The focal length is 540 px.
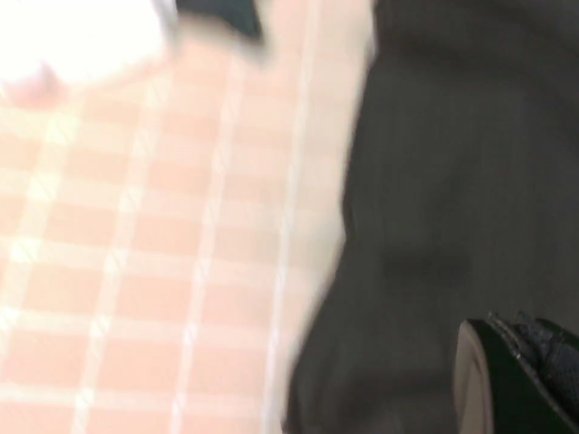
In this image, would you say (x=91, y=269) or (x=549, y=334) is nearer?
(x=549, y=334)

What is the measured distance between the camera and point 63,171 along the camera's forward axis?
314mm

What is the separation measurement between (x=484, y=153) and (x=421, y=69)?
0.243ft

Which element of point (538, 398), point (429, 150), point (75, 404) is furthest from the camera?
point (429, 150)

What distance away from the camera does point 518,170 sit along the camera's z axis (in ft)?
1.245

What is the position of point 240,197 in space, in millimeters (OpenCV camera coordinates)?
(-30, -12, 334)

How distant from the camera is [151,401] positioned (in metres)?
0.287

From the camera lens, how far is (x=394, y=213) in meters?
0.347

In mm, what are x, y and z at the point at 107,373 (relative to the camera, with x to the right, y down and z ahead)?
(-95, 82, 286)

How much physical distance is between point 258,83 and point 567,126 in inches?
8.98

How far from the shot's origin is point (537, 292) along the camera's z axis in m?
0.357

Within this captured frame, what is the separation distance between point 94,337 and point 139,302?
0.028 metres

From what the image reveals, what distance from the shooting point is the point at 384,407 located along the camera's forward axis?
31.6cm

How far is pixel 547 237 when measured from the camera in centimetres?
37.0

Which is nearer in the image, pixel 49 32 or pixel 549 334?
pixel 549 334

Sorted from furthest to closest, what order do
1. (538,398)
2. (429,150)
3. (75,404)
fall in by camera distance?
1. (429,150)
2. (75,404)
3. (538,398)

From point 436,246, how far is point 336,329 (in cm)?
8.6

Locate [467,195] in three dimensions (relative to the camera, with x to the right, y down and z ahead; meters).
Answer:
(0.119, -0.014, 0.364)

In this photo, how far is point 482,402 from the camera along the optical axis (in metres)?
0.096

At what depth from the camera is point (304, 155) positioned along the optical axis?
35.1cm

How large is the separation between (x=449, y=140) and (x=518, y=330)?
0.284 metres

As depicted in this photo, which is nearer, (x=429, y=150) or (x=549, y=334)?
(x=549, y=334)

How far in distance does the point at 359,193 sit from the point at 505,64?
15.8 cm
